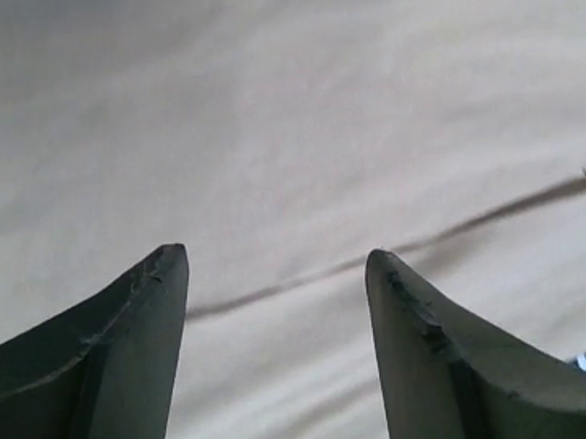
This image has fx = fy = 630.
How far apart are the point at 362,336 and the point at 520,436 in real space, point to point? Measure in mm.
Around 211 mm, point to point.

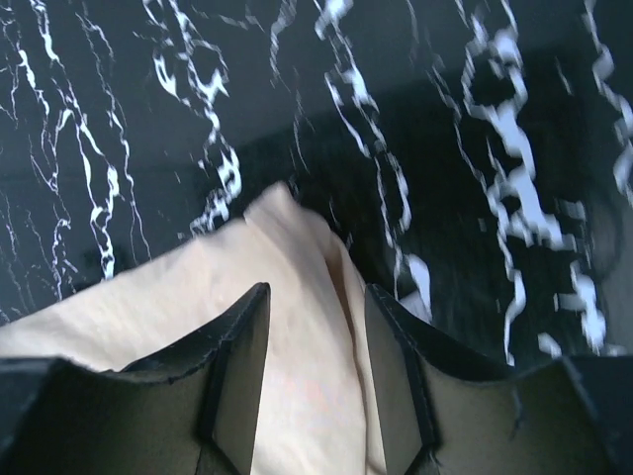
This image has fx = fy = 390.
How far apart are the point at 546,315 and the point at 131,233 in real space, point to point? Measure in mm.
Around 265 mm, point to point.

